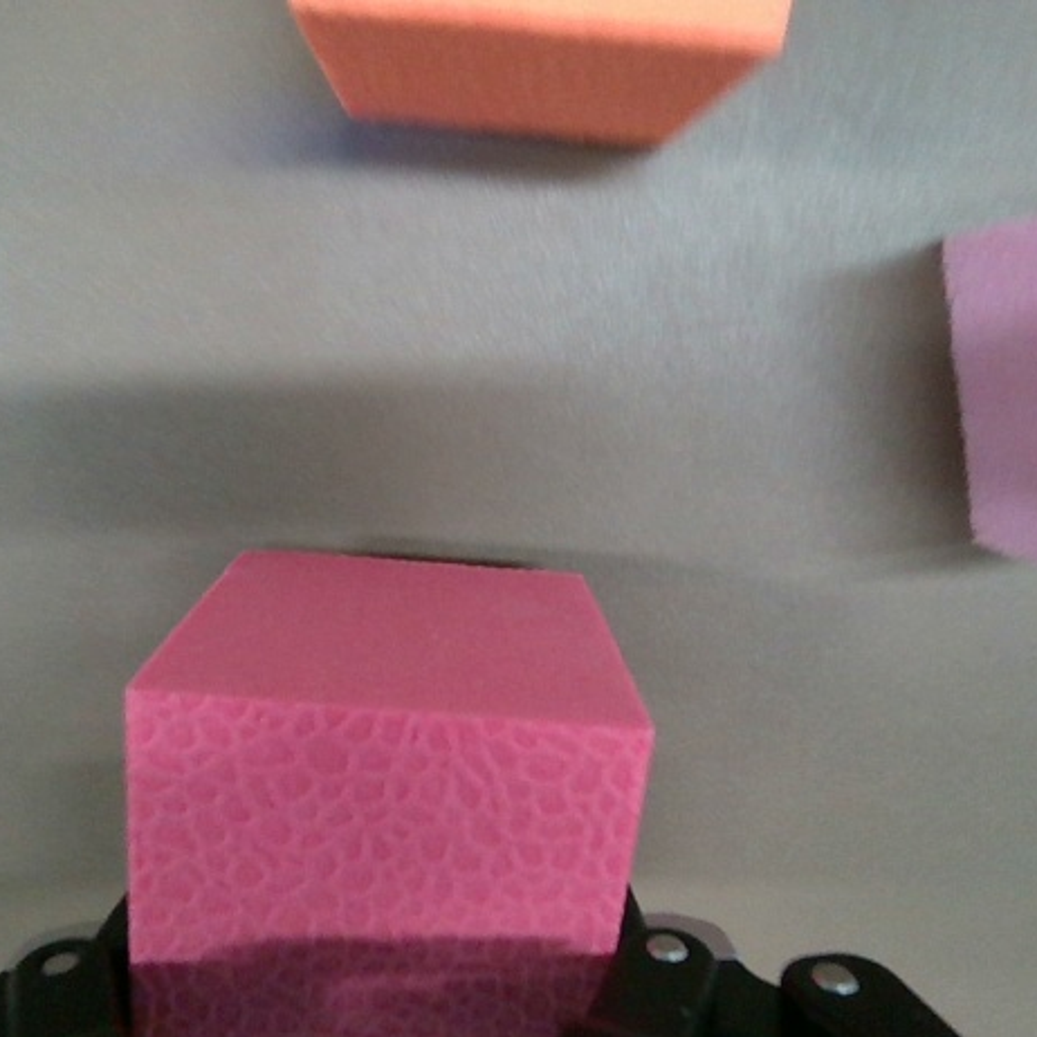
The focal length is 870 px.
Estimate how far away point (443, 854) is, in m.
0.099
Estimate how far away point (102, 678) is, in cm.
18.2
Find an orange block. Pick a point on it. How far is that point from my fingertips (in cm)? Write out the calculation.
Where the fingertips would meet: pixel (388, 858), depth ≈ 16.4 cm
Orange block: pixel (616, 72), depth ≈ 11.2 cm
Forward = object depth - fingertip depth = 11.2 - 16.4 = -5.2 cm
Right of the fingertips ≈ 3.3 cm
Down from the fingertips ≈ -12.1 cm
Distance = sqrt(forward^2 + right^2 + down^2) = sqrt((-5.2)^2 + 3.3^2 + (-12.1)^2) = 13.6 cm
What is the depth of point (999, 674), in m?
0.175
